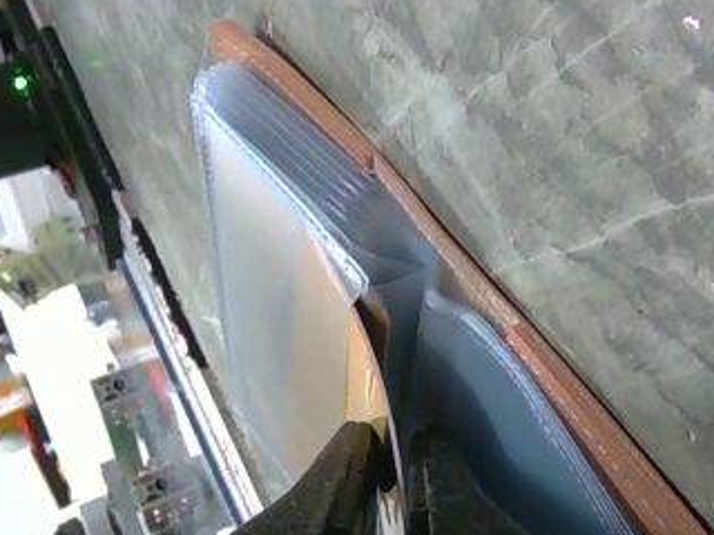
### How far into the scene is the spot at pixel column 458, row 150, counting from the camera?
127 millimetres

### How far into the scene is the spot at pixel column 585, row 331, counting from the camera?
111 millimetres

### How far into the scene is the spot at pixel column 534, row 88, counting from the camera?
106 millimetres

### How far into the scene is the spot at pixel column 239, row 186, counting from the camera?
177 millimetres

